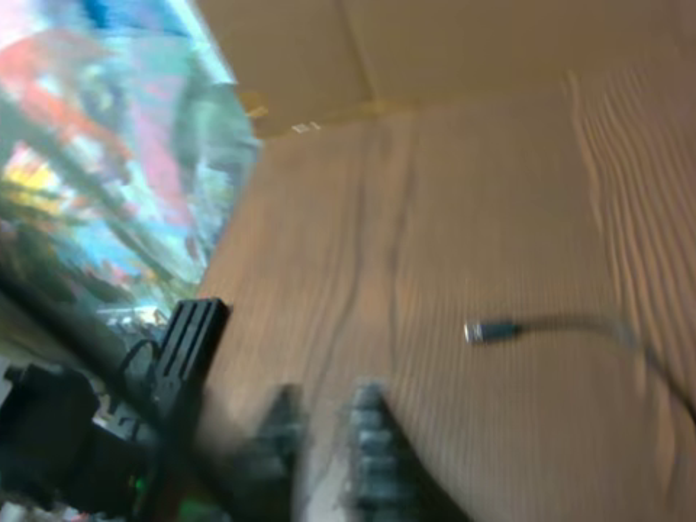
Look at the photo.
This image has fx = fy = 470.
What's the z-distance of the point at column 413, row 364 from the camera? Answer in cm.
Maybe 42 cm.
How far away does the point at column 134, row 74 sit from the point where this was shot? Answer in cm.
Roughly 76 cm.
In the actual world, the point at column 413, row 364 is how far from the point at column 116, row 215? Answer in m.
About 0.88 m.
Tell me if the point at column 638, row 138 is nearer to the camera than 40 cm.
nope
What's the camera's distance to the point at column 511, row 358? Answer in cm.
It's roughly 39 cm from the lens.
